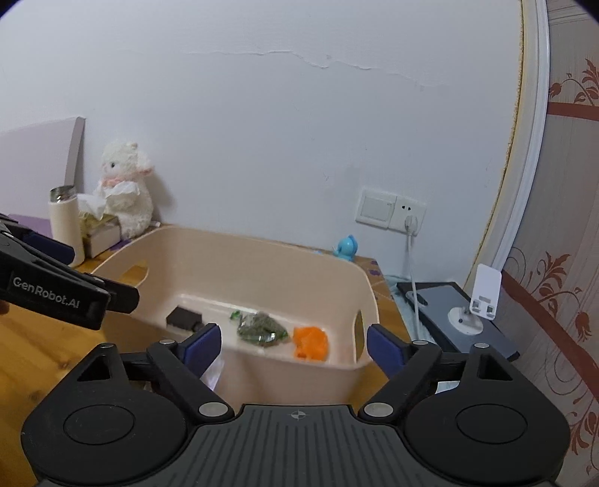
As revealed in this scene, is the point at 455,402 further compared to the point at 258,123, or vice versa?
the point at 258,123

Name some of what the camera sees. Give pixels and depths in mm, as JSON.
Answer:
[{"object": "orange cloth", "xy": [311, 342], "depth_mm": 349}, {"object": "green packet", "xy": [262, 329], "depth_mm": 350}, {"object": "black box", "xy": [184, 319], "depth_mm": 331}, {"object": "beige plastic bin", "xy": [262, 262], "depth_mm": 389}, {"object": "white stand", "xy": [464, 319], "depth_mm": 558}]

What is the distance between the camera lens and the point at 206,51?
52.4 centimetres

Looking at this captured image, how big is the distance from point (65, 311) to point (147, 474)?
0.314 feet

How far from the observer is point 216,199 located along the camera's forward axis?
0.671m

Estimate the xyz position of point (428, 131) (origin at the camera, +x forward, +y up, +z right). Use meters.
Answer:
(0.595, 0.277, 0.312)

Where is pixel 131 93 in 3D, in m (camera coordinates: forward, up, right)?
(0.554, 0.397, -0.430)

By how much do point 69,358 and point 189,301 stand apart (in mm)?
212

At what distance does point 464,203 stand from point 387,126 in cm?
29.8

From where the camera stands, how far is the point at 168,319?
32.4 cm

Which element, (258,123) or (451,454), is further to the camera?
(258,123)

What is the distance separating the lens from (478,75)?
0.520m

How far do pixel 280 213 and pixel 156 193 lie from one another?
33.6 cm

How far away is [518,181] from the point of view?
59.5 centimetres

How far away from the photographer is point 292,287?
1.294ft

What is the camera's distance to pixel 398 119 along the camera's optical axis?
588 millimetres

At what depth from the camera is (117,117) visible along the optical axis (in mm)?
576
